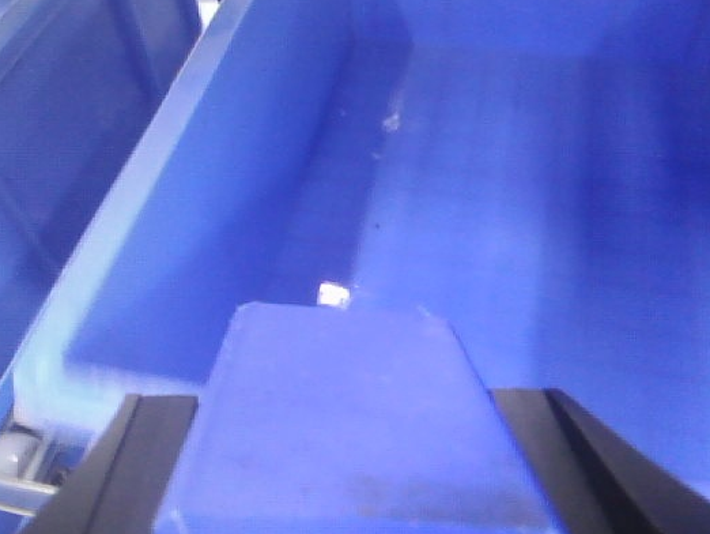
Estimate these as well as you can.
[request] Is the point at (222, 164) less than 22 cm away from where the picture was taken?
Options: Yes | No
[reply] No
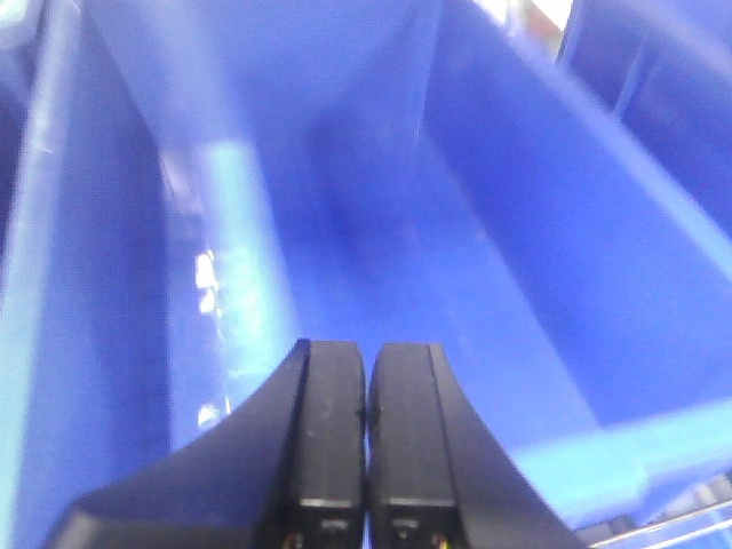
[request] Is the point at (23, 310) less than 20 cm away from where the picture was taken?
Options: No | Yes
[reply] No
